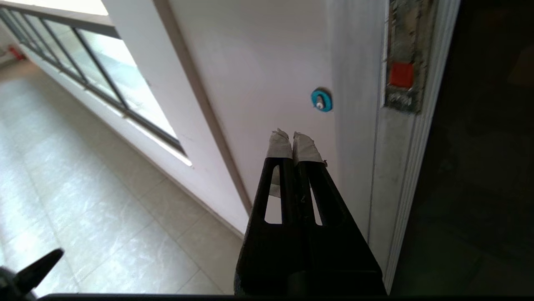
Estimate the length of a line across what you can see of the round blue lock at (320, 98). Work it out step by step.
Actual size ≈ 4.9 cm
Endpoints: (319, 87), (322, 111)
Apparent size = √((322 − 319)² + (111 − 87)²) = 24 px
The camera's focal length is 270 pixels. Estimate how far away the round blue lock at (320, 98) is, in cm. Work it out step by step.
Distance = focal length × actual size ÷ apparent size = 270 × 4.9 ÷ 24 = 55.1 cm
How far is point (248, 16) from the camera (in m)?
0.516
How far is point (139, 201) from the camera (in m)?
2.140
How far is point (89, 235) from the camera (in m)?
2.035
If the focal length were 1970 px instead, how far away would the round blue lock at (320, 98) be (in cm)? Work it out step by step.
Distance = focal length × actual size ÷ apparent size = 1970 × 4.9 ÷ 24 = 402.2 cm
